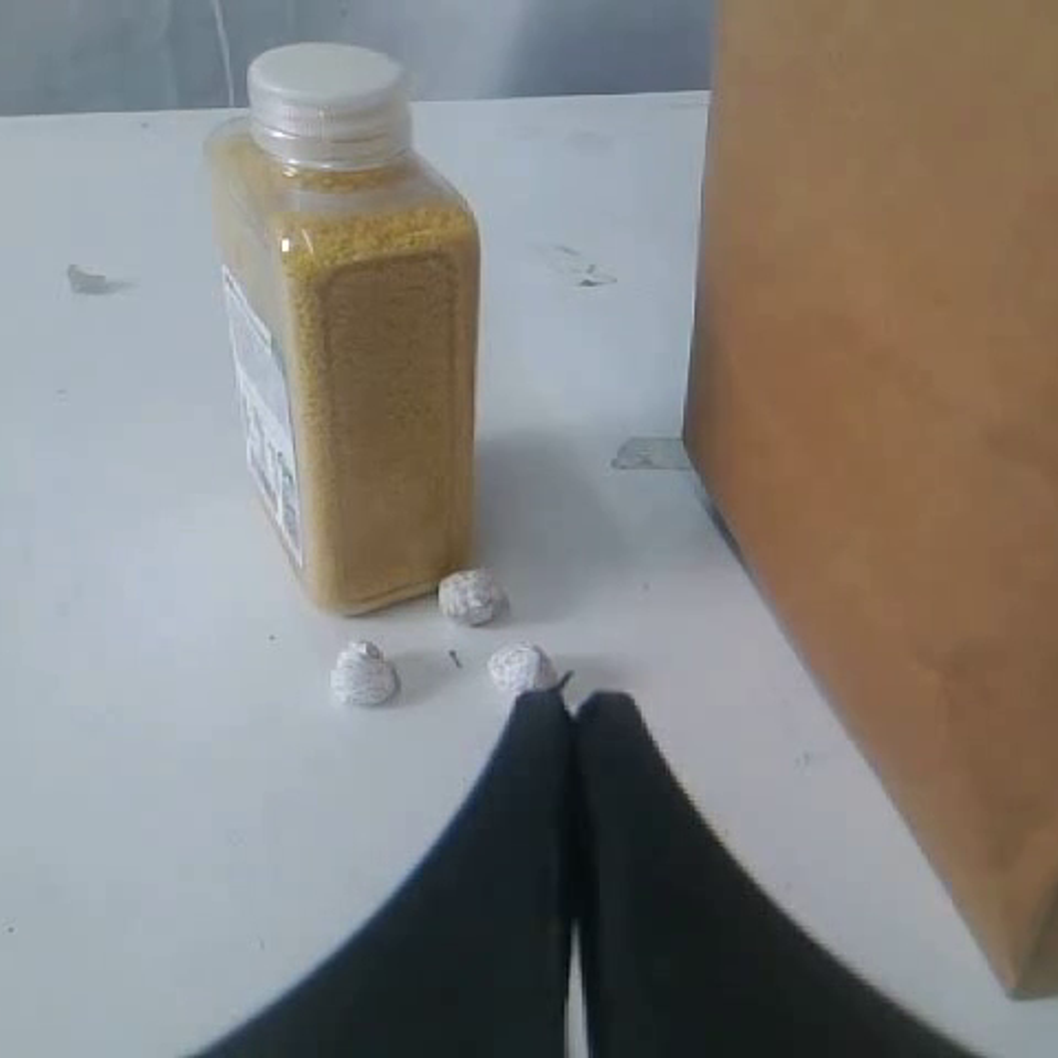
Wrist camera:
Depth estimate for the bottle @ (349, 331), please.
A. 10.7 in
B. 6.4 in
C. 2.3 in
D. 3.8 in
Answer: A
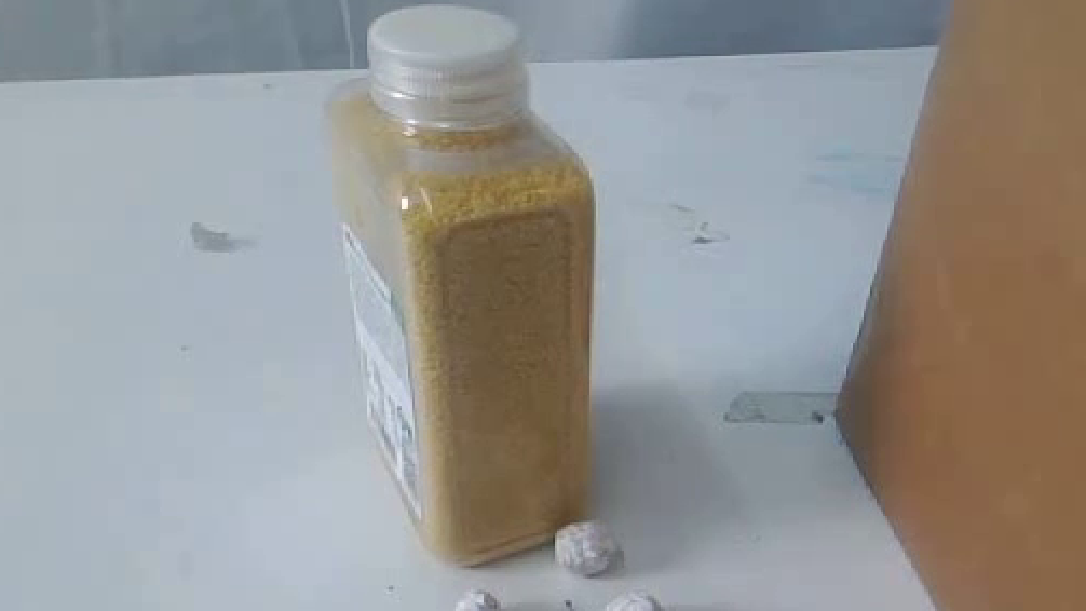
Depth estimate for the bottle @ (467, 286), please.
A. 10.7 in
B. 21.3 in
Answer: A
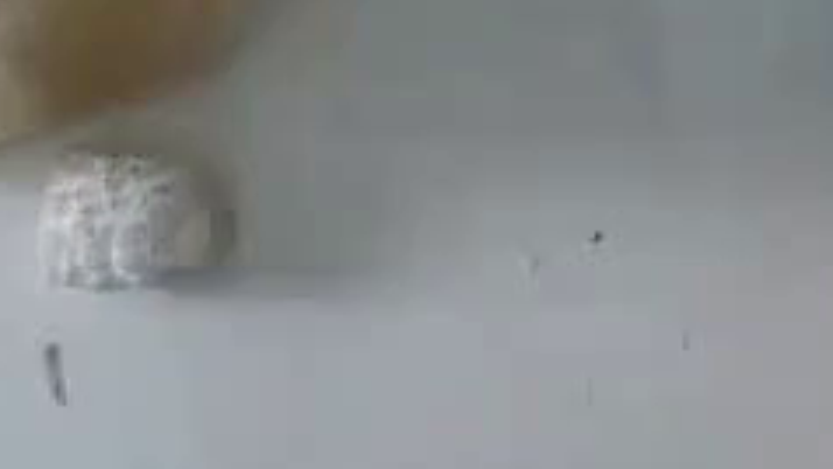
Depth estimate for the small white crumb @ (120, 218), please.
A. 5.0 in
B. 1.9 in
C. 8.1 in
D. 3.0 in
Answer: C
